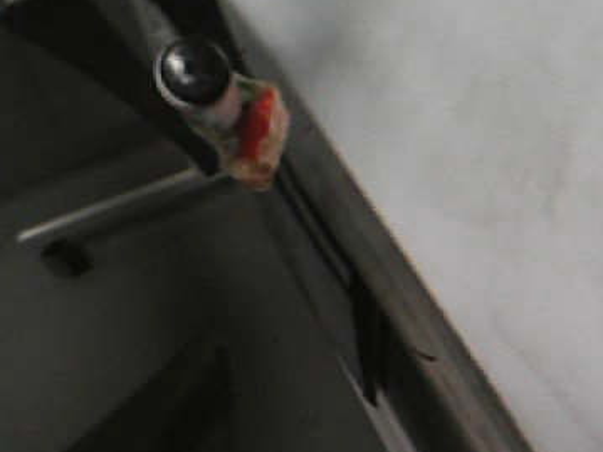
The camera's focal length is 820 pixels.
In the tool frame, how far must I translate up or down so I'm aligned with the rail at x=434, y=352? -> 0.095 m down
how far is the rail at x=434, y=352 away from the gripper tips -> 0.180 m
